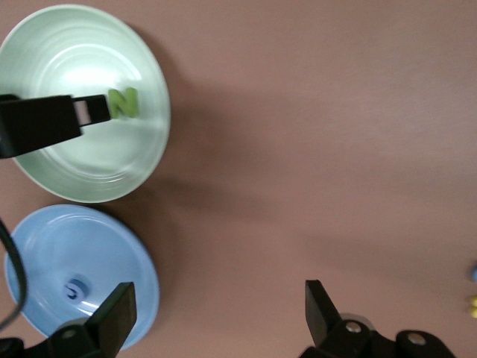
<question>With the gripper held fixed, is a leftward move what the green plate at (73, 50) needs to line up with it? True or false?</question>
<answer>false</answer>
<question>What lateral direction in this image must the blue plate at (77, 250) travel to become aligned with the gripper?</question>
<answer>right</answer>
<question>Which direction on screen, down or up, brings the blue plate at (77, 250) to the green plate at (73, 50)?</question>
<answer>up</answer>
<question>Moving forward 30 centimeters, would the gripper's fingertips stop short of the blue plate at (77, 250)? True or false?</question>
<answer>false</answer>
